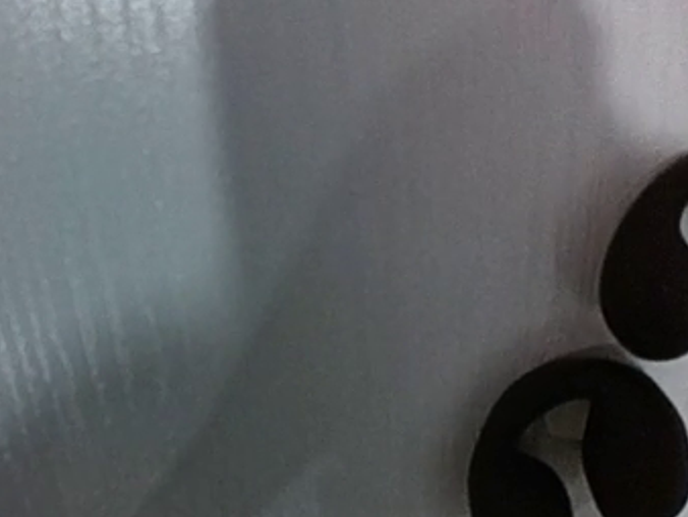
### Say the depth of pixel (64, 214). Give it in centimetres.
6.5 centimetres

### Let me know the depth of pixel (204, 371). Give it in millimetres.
72 millimetres

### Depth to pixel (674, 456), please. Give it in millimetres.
69 millimetres

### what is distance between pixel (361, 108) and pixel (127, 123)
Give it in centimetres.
2.2 centimetres

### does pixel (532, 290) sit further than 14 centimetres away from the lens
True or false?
false

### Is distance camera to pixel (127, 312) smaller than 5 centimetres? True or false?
false

